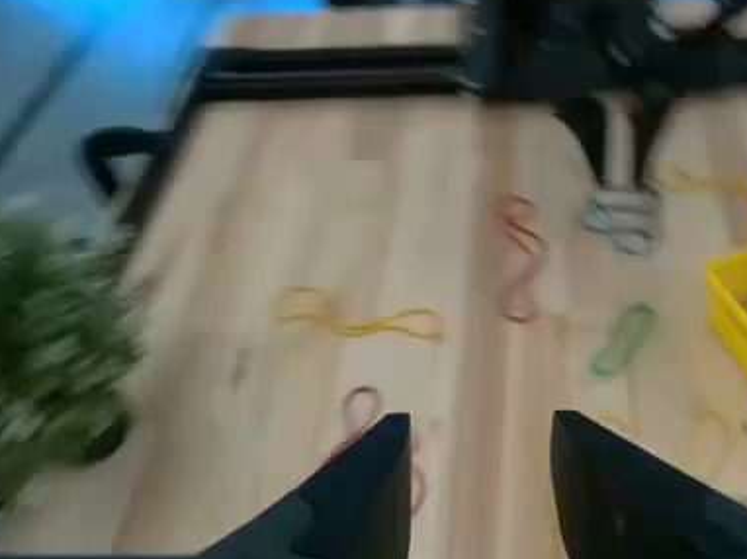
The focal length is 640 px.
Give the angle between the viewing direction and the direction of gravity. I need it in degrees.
42

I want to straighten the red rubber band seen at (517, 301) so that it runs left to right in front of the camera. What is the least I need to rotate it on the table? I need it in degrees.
85

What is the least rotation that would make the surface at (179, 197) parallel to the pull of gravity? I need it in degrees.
90

